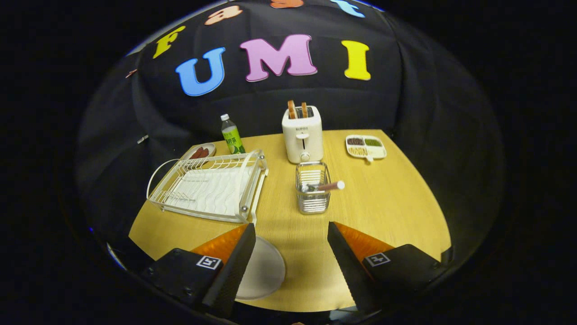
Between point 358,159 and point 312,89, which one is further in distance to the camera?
point 312,89

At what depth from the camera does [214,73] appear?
0.514 m

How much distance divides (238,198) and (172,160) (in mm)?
918

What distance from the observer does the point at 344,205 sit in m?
0.332

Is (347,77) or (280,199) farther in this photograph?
(347,77)

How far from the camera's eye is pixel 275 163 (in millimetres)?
512

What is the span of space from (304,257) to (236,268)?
8.51 inches

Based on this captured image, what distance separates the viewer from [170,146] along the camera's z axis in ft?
2.570

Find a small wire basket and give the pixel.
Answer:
[312,188]

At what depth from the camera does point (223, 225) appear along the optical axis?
1.065 feet

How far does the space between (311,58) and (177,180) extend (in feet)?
2.844

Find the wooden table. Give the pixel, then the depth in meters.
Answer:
(387, 203), 0.311 meters

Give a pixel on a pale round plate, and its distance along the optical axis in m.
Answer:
(263,270), 0.216 m

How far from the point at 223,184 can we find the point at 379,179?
0.484m

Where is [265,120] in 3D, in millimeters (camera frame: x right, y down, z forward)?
(-140, -288, 735)

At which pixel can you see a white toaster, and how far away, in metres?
[302, 134], 0.414 metres

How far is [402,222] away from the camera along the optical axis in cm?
25.4

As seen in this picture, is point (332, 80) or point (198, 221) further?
point (332, 80)

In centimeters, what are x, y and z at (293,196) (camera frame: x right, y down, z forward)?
(0.2, 8.4, 38.0)

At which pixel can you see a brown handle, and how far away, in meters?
(331, 185), 0.241 meters

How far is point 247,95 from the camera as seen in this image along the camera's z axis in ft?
2.064

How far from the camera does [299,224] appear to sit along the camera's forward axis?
12.11 inches

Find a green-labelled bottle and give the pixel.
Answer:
[232, 135]
